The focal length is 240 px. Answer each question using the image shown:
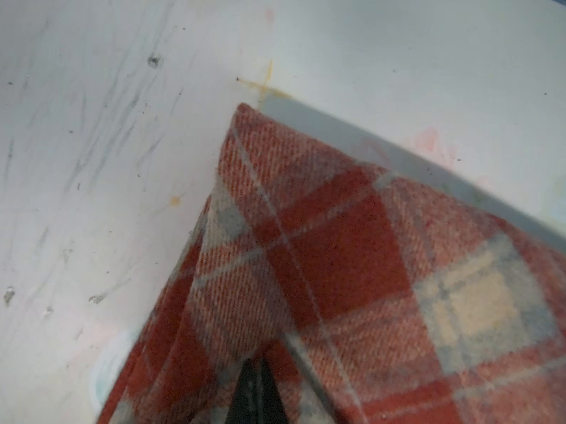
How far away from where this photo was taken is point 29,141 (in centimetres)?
10.6

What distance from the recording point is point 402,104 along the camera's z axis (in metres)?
0.145

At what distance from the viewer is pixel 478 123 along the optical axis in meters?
0.152

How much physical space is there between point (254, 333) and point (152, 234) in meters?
0.067

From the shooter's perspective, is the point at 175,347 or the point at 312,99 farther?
the point at 312,99

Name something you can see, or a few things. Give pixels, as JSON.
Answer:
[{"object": "plaid skirt", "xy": [346, 257]}]

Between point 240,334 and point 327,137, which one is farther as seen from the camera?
point 327,137

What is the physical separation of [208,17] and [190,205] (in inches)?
3.75

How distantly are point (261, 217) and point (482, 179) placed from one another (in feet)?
0.430

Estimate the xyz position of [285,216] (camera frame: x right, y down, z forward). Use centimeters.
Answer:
(0.0, 0.2, 9.9)

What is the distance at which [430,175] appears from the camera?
14.3 cm

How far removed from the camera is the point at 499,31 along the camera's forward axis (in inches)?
6.36

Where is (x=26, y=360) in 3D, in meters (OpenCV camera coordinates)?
(-0.122, 0.065, 0.095)

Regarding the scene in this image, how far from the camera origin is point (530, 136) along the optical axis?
0.157 metres

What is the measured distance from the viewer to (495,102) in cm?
15.6

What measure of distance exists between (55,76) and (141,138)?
5.2cm

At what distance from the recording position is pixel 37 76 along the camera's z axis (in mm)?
110

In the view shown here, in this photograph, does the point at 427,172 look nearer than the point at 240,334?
No
